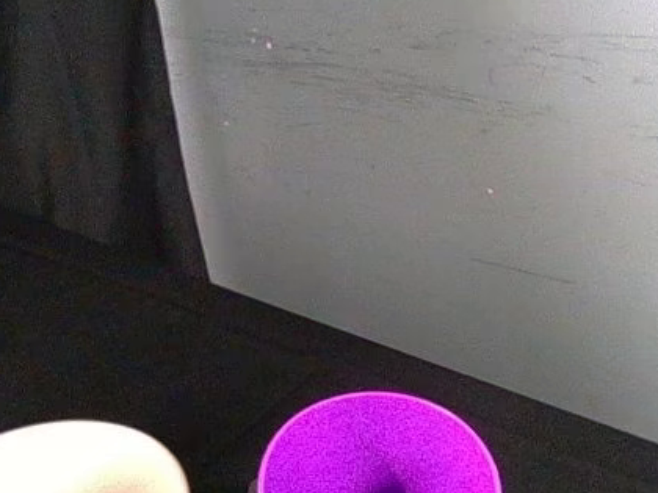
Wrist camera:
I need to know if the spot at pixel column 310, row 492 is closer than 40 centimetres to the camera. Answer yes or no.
yes
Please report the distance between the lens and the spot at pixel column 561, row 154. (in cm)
The spot at pixel column 561, row 154 lies at roughly 66.0 centimetres from the camera.
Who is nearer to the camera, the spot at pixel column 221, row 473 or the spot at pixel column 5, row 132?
Of the spot at pixel column 221, row 473 and the spot at pixel column 5, row 132, the camera is closer to the spot at pixel column 221, row 473.
